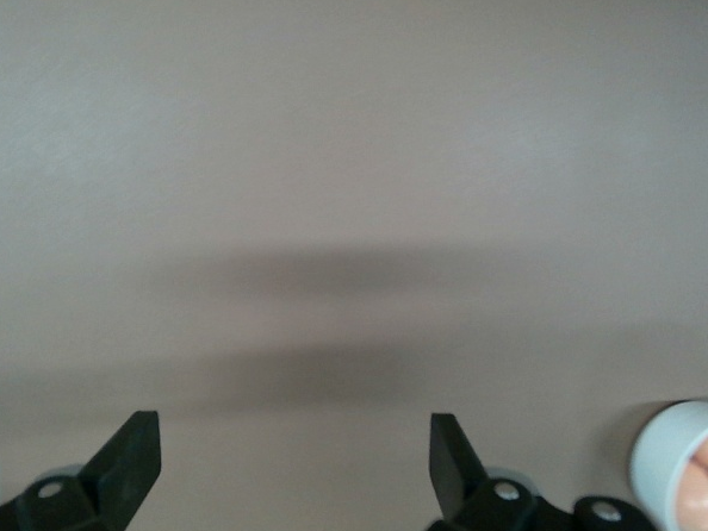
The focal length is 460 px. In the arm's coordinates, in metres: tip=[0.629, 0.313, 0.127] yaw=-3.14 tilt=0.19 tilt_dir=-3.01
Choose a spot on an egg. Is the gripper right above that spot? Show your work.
Egg: at (690, 482)
Going straight down, the gripper lands at: (270, 329)
Error right in the picture ~ 0.292 m
Error up in the picture ~ -0.120 m
Picture right, in the arm's axes = (cos(yaw), sin(yaw)) = (cos(-3.14), sin(-3.14)) = (-1.000, -0.002)
Picture up, in the arm's axes = (-sin(yaw), cos(yaw)) = (0.002, -1.000)
Move = error right * picture right + error up * picture up = 0.292 * (-1.000, -0.002) + (-0.120) * (0.002, -1.000) = (-0.292, 0.119) m
Goal = tip + move = (0.629, 0.313) + (-0.292, 0.119) = (0.337, 0.432) m
Distance to move = sqrt((-0.292)**2 + 0.119**2) = 0.315 m
Lined up (within 0.02 m)? 0.315 >= 0.02, so no
